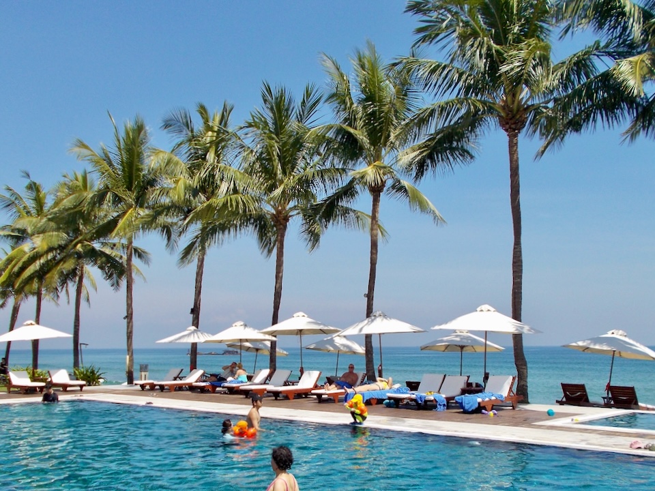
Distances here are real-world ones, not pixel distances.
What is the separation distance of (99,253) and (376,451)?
2245 cm

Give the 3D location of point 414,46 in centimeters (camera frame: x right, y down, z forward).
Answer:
(244, -558, 1789)

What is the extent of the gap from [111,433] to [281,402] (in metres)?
5.28

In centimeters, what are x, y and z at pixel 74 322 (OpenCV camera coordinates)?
(-1194, 363, 3014)

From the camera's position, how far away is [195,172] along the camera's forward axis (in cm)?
2578

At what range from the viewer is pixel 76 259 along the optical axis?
2995 centimetres

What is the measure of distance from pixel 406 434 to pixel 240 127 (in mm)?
14447

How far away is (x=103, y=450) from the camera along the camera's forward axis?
11.4 meters

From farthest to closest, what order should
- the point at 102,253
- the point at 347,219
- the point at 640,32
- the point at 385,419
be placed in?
the point at 102,253 > the point at 347,219 > the point at 640,32 > the point at 385,419

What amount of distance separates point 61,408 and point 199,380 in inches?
212

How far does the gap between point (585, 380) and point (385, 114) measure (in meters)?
50.7

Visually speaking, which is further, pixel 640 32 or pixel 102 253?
pixel 102 253

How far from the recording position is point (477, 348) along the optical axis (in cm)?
1953

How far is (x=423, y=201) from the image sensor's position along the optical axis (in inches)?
797

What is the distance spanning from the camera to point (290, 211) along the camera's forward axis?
2270cm

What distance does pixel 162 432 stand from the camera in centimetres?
1292

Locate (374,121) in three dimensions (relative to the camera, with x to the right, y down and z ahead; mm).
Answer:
(1516, -3958, 20391)

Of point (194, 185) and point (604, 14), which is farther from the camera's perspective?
point (194, 185)

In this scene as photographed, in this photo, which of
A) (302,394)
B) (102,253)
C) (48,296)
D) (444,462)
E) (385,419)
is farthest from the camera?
(48,296)

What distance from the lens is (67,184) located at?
32125 millimetres

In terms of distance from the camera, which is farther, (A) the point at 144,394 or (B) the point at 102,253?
(B) the point at 102,253

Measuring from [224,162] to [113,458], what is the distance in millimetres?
16075

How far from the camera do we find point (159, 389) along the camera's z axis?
73.0ft
